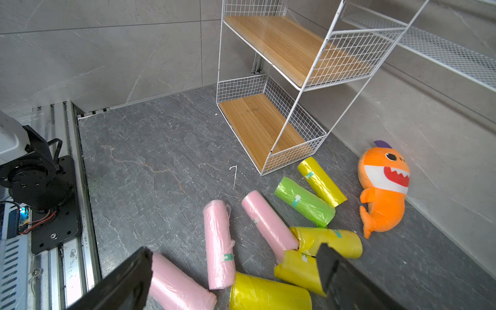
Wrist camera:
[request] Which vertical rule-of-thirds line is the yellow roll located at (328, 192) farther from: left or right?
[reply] left
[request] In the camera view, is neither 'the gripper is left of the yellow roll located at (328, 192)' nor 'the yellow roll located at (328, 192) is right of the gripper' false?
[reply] yes
